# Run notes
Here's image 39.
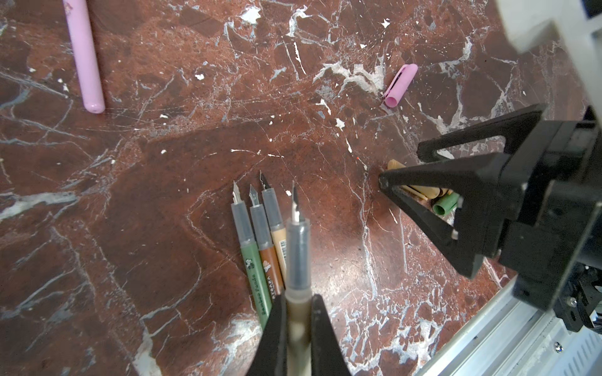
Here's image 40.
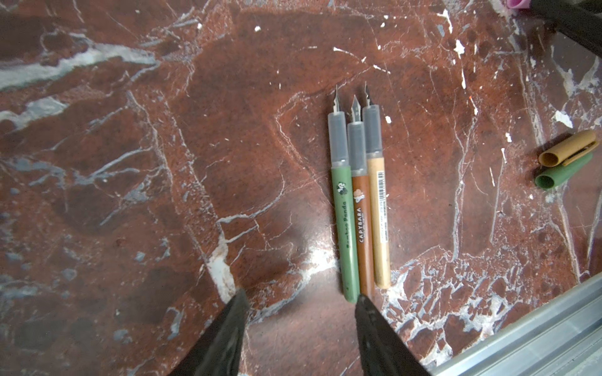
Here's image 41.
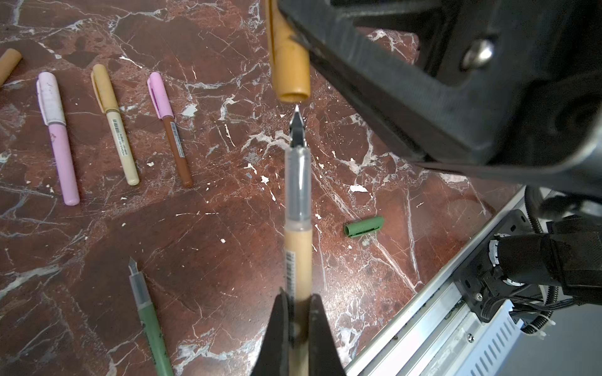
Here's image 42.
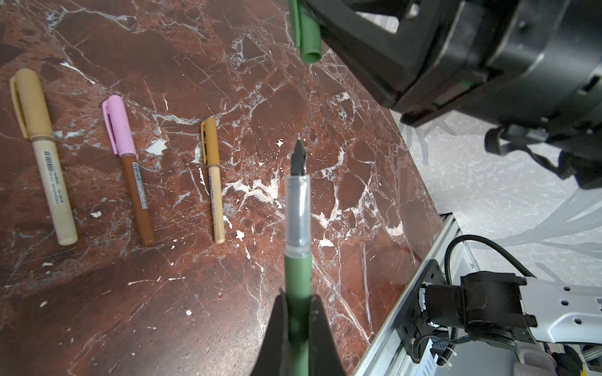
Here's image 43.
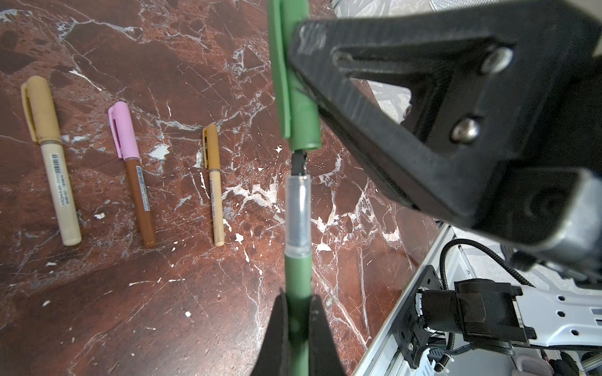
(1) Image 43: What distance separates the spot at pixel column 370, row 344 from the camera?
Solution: 31.5 cm
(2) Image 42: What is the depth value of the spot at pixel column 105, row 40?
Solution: 22.5 cm
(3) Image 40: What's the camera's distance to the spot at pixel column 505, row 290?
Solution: 18.0 cm
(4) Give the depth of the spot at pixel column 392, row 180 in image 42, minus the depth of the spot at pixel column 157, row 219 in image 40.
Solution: 36.8 cm
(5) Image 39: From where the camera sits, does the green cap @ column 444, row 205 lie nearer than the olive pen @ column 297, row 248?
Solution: no
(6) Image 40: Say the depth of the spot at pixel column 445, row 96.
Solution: 15.8 cm
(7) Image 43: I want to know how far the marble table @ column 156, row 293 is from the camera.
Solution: 19.2 cm
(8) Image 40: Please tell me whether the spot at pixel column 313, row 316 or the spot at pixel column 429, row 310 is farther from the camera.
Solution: the spot at pixel column 429, row 310
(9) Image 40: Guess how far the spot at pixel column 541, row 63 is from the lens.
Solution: 18.5 cm
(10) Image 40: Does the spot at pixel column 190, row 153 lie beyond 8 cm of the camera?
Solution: yes
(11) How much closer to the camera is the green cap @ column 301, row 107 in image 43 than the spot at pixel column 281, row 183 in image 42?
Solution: 22.4 cm
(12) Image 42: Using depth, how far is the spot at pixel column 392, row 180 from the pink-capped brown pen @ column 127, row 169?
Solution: 46.5 cm
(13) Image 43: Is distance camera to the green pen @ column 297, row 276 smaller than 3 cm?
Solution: no
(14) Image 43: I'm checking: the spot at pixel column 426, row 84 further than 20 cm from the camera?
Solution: no
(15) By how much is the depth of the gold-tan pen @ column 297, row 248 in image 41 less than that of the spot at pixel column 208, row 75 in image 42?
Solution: 20.2 cm
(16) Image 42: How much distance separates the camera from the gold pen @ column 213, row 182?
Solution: 23.7 cm
